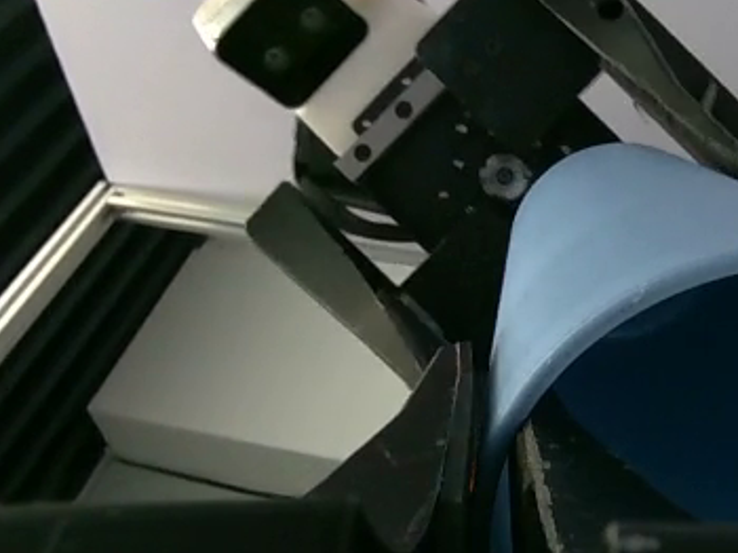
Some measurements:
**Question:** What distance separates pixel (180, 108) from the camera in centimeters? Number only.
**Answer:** 93.9

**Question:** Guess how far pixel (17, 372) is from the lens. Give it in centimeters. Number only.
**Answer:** 326.3

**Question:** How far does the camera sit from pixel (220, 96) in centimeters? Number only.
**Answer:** 90.5

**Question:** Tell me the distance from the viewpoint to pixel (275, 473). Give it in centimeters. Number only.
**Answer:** 324.4

